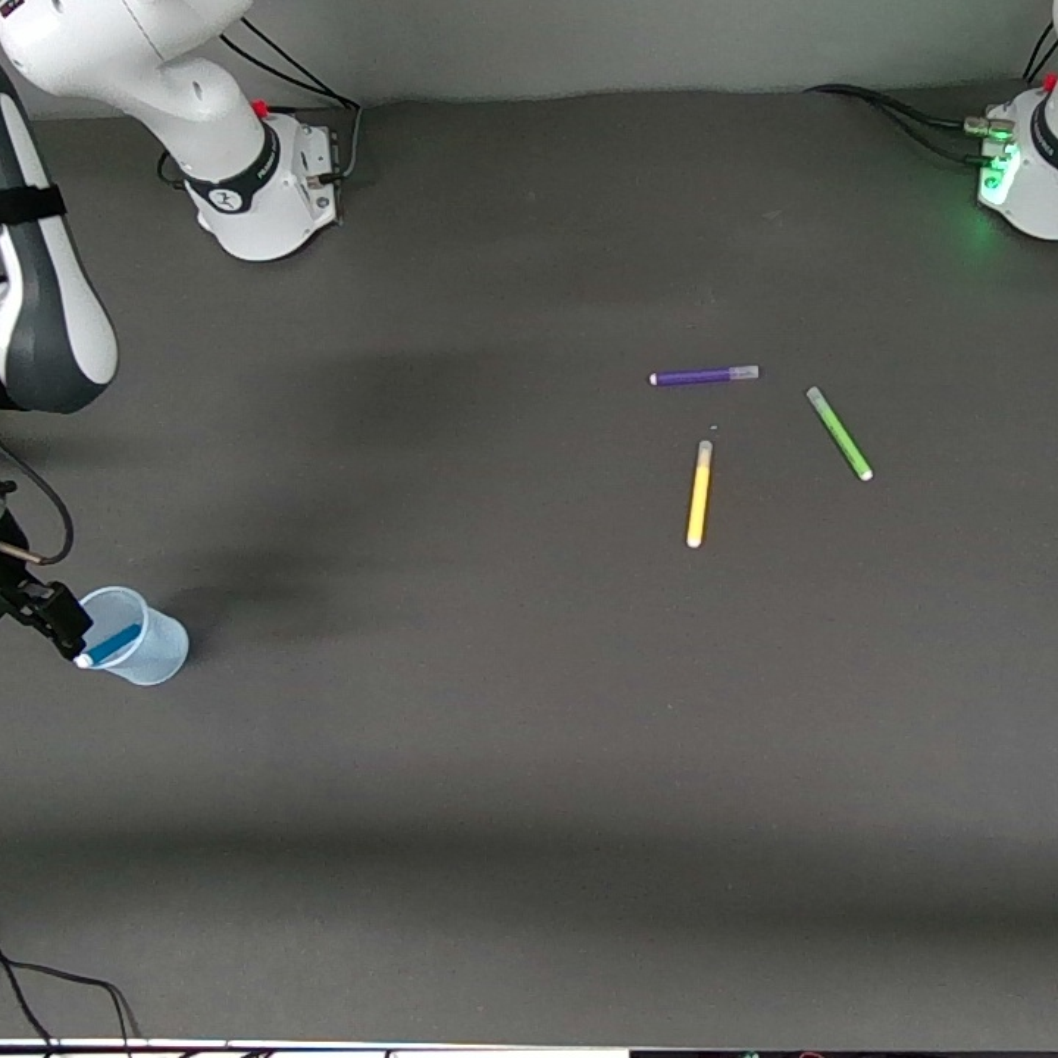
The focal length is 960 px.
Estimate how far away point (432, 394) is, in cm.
118.8
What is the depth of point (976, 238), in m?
1.228
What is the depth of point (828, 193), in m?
1.265
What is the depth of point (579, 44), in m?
1.281
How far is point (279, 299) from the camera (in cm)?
124.5
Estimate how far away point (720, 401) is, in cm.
117.2
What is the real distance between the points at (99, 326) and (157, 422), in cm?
50.1
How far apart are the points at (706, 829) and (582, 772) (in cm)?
14.3
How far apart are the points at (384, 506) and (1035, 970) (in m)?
0.851
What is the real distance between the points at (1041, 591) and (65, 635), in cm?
97.0
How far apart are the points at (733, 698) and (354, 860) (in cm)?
43.3
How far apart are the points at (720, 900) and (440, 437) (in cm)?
61.8
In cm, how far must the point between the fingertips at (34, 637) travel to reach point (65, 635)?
9.4
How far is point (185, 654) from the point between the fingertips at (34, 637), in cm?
20.4
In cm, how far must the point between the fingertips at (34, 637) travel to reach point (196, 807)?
25.2
